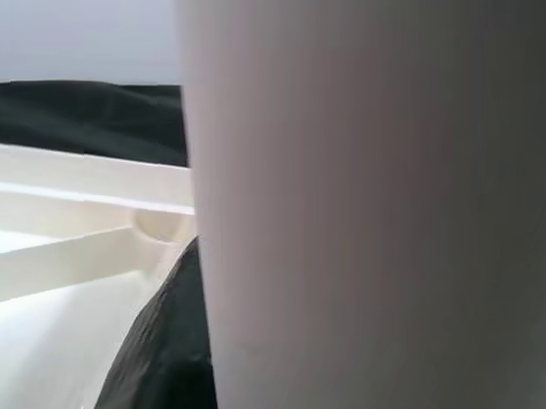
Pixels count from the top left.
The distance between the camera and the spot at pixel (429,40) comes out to 4.3cm.
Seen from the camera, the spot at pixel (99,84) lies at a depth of 54.1cm.
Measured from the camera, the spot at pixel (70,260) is 30.1cm away.
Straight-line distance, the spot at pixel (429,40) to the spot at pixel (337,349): 4.1cm.
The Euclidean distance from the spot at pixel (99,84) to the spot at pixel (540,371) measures 55.9cm.
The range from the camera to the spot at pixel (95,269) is 29.7cm.
